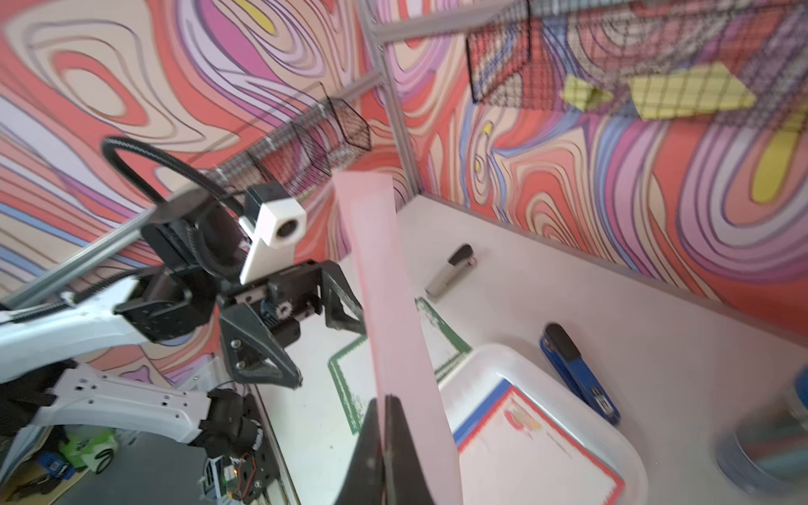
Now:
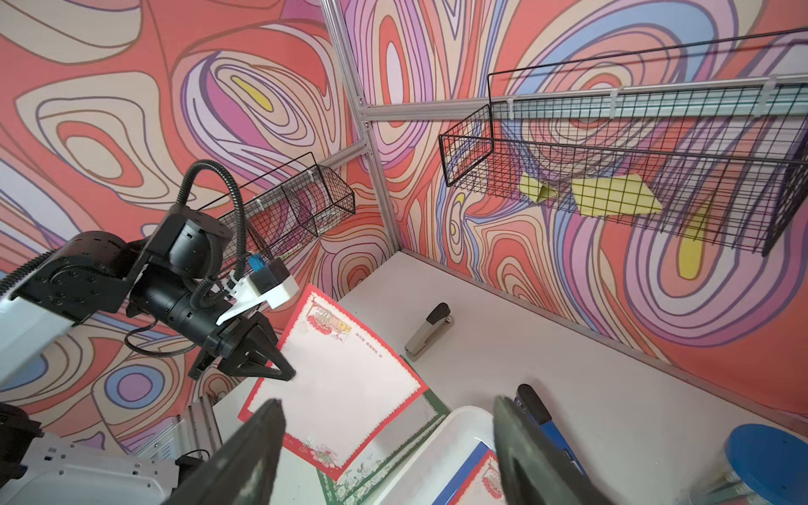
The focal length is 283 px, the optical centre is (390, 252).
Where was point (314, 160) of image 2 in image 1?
[325, 93]
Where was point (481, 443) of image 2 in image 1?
[504, 380]
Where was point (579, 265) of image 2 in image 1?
[624, 196]
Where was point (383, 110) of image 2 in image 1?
[399, 26]
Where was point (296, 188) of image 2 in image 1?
[308, 125]
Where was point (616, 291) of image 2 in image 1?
[665, 223]
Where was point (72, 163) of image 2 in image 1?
[73, 99]
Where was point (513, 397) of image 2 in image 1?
[539, 336]
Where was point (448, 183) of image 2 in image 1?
[476, 101]
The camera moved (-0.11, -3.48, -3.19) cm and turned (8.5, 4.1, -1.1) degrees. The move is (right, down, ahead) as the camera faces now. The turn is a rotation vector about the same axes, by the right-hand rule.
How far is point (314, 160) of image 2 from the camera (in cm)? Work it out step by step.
Match in image 1: (325, 93)
Lens distortion: small, but non-square pixels can throw off triangulation
Depth by eye ≈ 79.3 cm
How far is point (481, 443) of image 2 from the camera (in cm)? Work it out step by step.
Match in image 1: (504, 380)
Lens distortion: small, but non-square pixels can throw off triangulation
Depth by eye ≈ 51.8 cm
